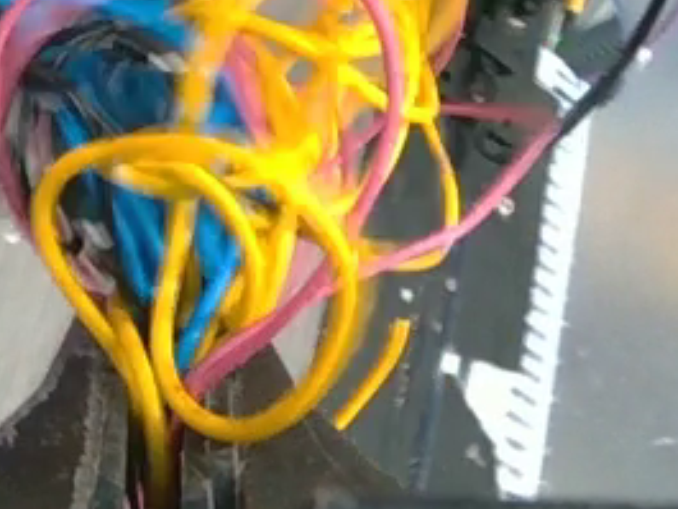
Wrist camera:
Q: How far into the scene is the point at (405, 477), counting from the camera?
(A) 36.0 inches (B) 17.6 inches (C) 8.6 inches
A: B
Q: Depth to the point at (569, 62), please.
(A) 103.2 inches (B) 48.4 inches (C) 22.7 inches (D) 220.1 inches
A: C
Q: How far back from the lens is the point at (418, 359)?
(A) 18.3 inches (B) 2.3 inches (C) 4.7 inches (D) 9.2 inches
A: A
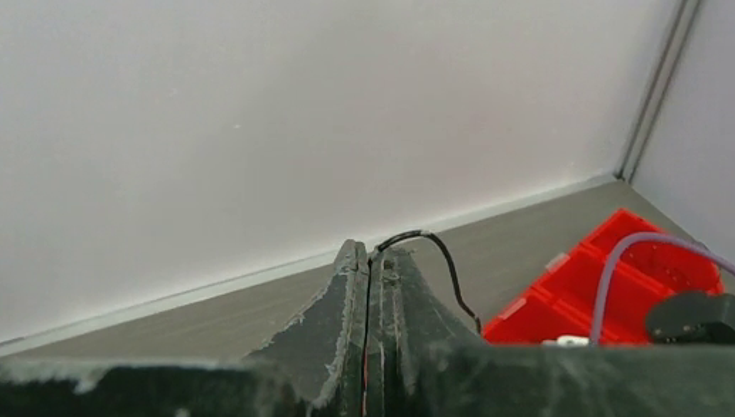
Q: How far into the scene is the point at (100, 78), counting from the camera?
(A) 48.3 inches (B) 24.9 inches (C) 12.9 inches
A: B
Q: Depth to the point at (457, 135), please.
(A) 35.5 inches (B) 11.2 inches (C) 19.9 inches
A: A
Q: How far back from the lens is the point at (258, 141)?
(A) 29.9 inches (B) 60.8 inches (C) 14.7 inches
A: A
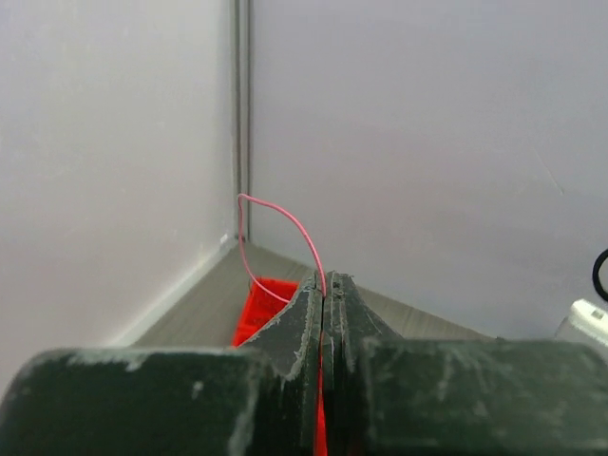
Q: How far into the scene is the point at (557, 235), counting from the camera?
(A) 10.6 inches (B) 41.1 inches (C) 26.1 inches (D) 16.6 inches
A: C
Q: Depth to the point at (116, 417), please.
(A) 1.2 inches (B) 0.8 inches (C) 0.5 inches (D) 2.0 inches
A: A
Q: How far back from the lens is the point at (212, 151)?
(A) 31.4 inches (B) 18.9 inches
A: A
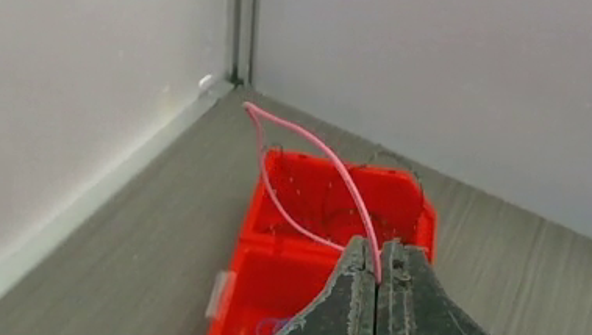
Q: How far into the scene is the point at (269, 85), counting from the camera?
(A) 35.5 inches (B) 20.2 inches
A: A
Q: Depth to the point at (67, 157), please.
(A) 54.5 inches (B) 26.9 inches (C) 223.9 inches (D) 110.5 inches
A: B
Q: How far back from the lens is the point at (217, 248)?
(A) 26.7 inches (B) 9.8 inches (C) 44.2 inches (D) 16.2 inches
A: A
